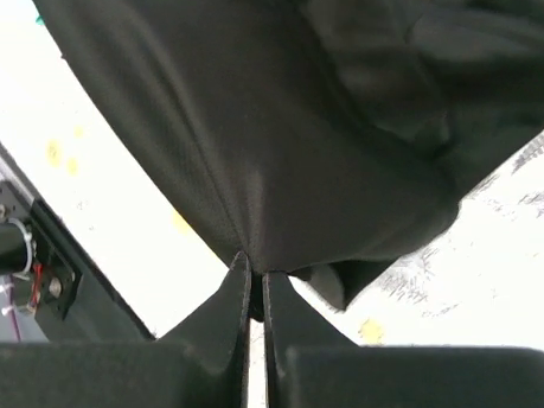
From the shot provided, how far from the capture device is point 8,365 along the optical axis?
3.3cm

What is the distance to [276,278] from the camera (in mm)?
116

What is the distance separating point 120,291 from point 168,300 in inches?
2.72

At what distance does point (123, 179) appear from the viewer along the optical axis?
43.4cm

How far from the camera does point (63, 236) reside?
505 millimetres

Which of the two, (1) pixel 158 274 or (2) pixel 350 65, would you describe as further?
(1) pixel 158 274

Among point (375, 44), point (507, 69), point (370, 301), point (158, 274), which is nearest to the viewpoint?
point (507, 69)

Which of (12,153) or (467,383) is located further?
(12,153)

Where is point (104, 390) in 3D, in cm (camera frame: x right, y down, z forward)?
(-1.2, 1.3, 3.2)

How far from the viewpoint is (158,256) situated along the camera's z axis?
0.411 metres

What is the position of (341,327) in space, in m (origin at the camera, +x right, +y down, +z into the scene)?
(0.045, 0.081, 0.305)

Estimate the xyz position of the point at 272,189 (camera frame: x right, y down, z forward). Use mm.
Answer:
(0, -5, 146)

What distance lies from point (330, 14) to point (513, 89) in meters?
0.118

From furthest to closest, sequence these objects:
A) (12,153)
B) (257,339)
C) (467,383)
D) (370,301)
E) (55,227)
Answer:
(12,153) > (55,227) > (370,301) > (257,339) > (467,383)

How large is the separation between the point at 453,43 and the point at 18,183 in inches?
20.30

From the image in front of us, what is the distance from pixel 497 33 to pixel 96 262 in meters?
0.402

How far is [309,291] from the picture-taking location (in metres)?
0.318

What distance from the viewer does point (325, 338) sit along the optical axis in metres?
0.081

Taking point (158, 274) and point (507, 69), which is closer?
point (507, 69)

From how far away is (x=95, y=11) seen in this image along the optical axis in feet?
0.559

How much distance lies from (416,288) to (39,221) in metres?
0.436

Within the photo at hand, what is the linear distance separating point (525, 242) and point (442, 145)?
65 mm

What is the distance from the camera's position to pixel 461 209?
0.255m
